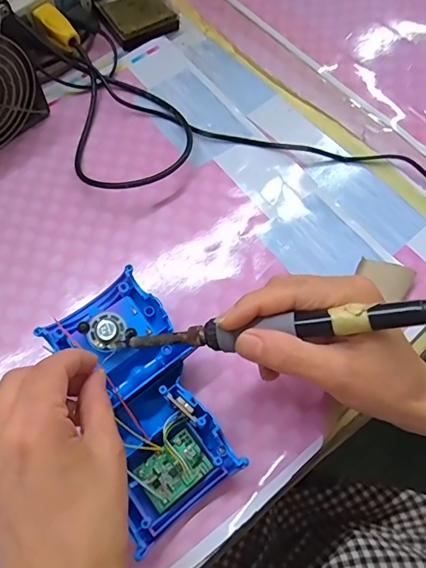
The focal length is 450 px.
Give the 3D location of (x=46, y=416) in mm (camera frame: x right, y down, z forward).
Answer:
(-74, 59, 198)

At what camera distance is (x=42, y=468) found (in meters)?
0.19

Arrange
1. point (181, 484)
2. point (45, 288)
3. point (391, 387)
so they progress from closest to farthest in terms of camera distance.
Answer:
point (391, 387) → point (181, 484) → point (45, 288)

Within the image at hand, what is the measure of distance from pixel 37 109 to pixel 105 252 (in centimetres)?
16.5

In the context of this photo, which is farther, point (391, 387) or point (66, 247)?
point (66, 247)

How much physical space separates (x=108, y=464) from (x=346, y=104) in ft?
1.31

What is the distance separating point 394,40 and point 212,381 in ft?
1.30

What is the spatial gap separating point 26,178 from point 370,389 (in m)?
0.33

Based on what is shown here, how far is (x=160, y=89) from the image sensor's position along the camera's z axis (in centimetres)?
44.2

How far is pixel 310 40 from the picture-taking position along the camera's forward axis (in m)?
0.48

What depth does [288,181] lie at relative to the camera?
40.4 centimetres

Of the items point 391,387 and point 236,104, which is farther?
point 236,104

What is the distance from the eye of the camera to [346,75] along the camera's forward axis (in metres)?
0.47

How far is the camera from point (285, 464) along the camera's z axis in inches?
12.08

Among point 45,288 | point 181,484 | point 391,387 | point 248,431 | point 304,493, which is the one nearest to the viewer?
point 391,387

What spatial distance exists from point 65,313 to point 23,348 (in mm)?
40

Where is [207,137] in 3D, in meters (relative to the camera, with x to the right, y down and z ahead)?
(-0.005, -0.139, 0.421)

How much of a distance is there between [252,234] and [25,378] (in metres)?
0.22

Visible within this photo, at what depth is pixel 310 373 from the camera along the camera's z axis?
0.24 m

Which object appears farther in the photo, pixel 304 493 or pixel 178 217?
pixel 304 493

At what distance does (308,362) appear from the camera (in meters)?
0.24

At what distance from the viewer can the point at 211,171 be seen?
409 mm

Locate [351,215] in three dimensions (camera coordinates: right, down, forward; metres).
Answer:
(0.119, -0.059, 0.391)
